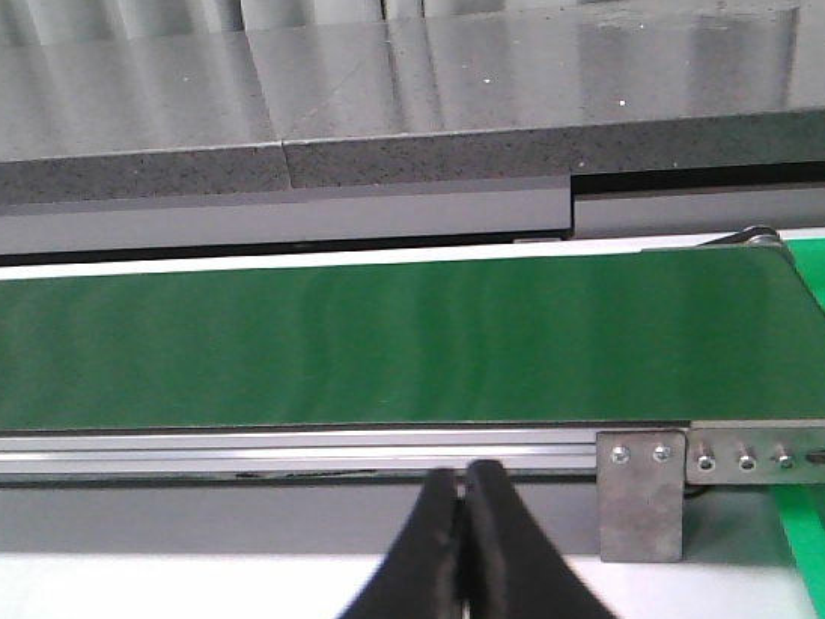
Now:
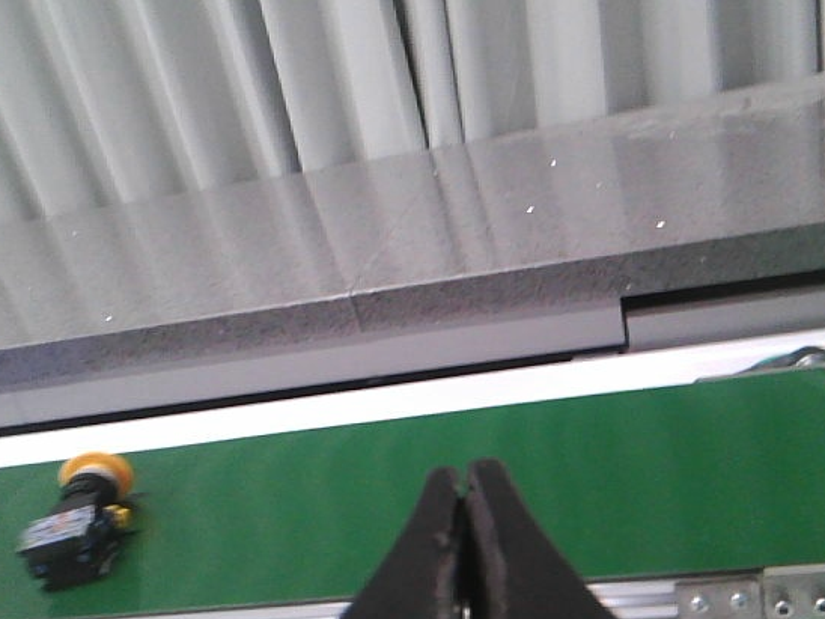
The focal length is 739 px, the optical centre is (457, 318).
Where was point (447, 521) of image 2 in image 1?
on the gripper
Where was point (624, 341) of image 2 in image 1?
[569, 225]
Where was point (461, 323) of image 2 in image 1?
[401, 188]
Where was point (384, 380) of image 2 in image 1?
[314, 244]
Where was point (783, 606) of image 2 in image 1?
[706, 461]
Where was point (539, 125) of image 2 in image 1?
[505, 8]
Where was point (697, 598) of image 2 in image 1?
[618, 449]
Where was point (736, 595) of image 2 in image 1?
[660, 448]
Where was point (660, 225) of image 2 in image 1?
[621, 103]
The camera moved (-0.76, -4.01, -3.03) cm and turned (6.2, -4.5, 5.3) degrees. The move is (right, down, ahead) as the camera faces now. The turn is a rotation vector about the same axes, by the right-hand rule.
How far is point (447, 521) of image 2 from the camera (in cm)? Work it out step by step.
In image 1: it moves with the camera, so can't triangulate
Depth by eye ≈ 9.2 cm
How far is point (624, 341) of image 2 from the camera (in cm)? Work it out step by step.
In image 1: (569, 225)
Lens distortion: small
Corrected for the turn = (569, 225) rotated by (-6.2, 4.5, -5.3) degrees = (622, 292)
Shift in y = 292 - 341 = -49 px
Pixels from centre = 292 - 318 = -26 px
Depth = (focal length * move down - pixels from centre * move ahead) / shift = (739 * (-4.01) - (-26) * (-3.03)) / (-49) = (-2963.39 - 78.78) / (-49) = -3042.17 / (-49) = 62.1 cm
